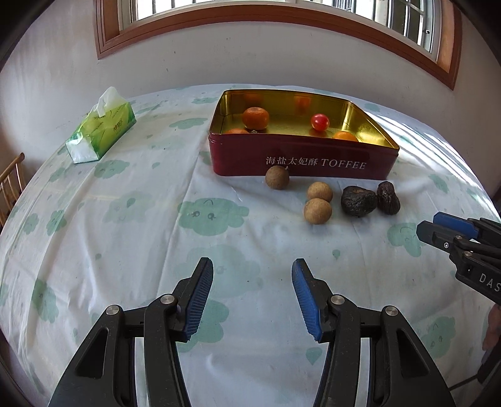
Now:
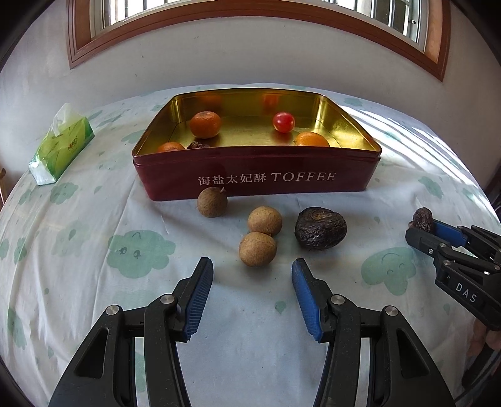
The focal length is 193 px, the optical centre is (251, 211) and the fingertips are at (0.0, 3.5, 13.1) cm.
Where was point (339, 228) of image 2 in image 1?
[374, 198]
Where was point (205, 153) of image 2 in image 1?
[269, 138]
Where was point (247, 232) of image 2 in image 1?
[308, 199]
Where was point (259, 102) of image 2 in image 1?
[294, 103]
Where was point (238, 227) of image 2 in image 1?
[297, 198]
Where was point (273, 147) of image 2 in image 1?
[319, 138]
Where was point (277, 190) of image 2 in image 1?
[323, 173]
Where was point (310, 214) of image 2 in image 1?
[352, 189]
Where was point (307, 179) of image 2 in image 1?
[346, 166]
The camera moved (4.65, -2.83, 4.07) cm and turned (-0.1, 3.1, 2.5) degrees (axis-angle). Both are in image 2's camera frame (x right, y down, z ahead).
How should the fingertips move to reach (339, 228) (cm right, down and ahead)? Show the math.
Match in image 1: (374, 198)
Lens distortion: too large to triangulate
Depth ~ 12.3 cm
Right of the camera ~ 6.1 cm
Down from the camera ~ 1.1 cm
Offset = (right, down, depth) - fingertips = (6.1, 1.1, 12.3) - (0.0, 3.5, 13.1) = (6.1, -2.4, -0.8) cm
Is that point where the fingertips would close? no
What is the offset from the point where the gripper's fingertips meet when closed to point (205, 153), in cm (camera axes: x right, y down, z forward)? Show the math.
Match in image 1: (269, 138)
Lens distortion: too large to triangulate
Depth ~ 13.7 cm
Right of the camera ~ -3.5 cm
Down from the camera ~ -4.4 cm
Offset = (right, down, depth) - fingertips = (-3.5, -4.4, 13.7) - (0.0, 3.5, 13.1) = (-3.5, -7.9, 0.6) cm
Is that point where the fingertips would close? no
